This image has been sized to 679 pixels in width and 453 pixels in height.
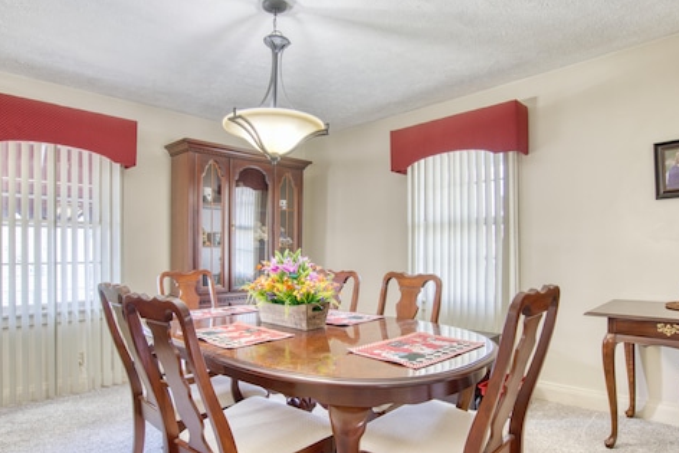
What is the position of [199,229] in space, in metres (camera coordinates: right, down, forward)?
(-1.21, 0.03, 3.73)

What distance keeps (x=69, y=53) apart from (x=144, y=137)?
3.31 ft

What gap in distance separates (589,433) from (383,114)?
120 inches

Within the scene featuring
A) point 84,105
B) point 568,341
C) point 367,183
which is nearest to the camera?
point 568,341

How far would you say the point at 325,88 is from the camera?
3446 mm

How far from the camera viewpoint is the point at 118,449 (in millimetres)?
2313

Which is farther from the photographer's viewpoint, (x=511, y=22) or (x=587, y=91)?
(x=587, y=91)

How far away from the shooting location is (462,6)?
2.33 metres

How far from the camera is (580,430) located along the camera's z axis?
2442mm

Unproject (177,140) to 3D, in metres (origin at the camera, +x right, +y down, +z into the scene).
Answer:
(-1.48, -0.78, 4.01)

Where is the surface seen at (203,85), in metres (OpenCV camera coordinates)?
(-1.05, -1.08, 3.41)

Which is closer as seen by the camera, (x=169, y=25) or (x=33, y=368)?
(x=169, y=25)

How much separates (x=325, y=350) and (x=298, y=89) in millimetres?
2451

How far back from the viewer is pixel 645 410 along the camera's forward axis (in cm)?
258

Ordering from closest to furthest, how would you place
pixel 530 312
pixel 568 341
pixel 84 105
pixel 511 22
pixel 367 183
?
pixel 530 312 < pixel 511 22 < pixel 568 341 < pixel 84 105 < pixel 367 183

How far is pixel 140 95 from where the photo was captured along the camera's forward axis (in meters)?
3.62

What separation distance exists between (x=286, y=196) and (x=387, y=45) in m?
1.99

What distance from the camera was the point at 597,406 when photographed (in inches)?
108

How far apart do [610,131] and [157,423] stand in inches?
124

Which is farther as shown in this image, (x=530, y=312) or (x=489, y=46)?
(x=489, y=46)

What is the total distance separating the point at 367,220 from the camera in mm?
4299

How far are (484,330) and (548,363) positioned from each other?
518mm

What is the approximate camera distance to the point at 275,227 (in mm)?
4170
